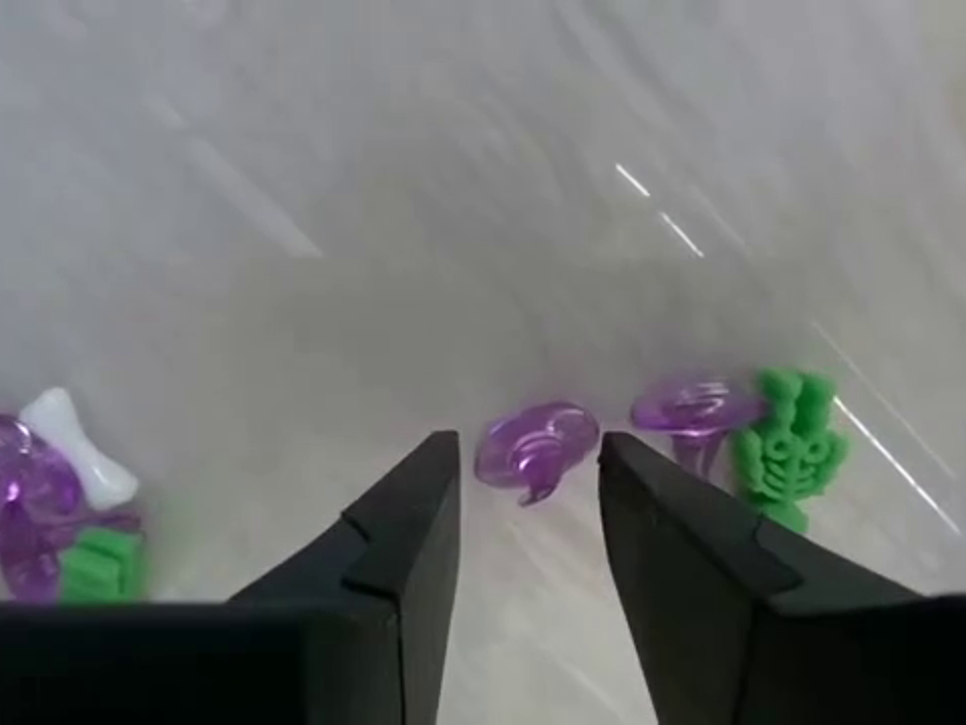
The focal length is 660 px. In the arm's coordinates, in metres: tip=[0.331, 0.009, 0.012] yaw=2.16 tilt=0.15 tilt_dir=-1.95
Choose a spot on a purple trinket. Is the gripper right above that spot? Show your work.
Purple trinket: pixel (536, 448)
Going straight down, the gripper lands at: (546, 439)
Gap right in the image ≈ -0.002 m
Gap up in the image ≈ -0.002 m
Image right, in the arm's axes = (cos(yaw), sin(yaw)) = (cos(2.16), sin(2.16)) = (-0.556, 0.831)
Image up, in the arm's axes = (-sin(yaw), cos(yaw)) = (-0.831, -0.556)
Move = gap right × image right + gap up × image up = -0.002 × (-0.556, 0.831) + (-0.002) × (-0.831, -0.556) = (0.003, -0.001) m
New position = tip + move = (0.331, 0.009) + (0.003, -0.001) = (0.334, 0.008) m
Distance to move = √(0.003² + (-0.001)²) = 0.003 m
Lined up (within 0.02 m)? 0.003 < 0.02, so yes
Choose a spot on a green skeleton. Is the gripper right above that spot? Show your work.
Green skeleton: pixel (789, 452)
Going straight down, the gripper lands at: (546, 439)
Gap right in the image ≈ 0.042 m
Gap up in the image ≈ 0.001 m
Image right, in the arm's axes = (cos(yaw), sin(yaw)) = (cos(2.16), sin(2.16)) = (-0.556, 0.831)
Image up, in the arm's axes = (-sin(yaw), cos(yaw)) = (-0.831, -0.556)
Move = gap right × image right + gap up × image up = 0.042 × (-0.556, 0.831) + 0.001 × (-0.831, -0.556) = (-0.024, 0.034) m
New position = tip + move = (0.331, 0.009) + (-0.024, 0.034) = (0.307, 0.043) m
Distance to move = √((-0.024)² + 0.034²) = 0.042 m
Lined up (within 0.02 m)? 0.042 ≥ 0.02, so no
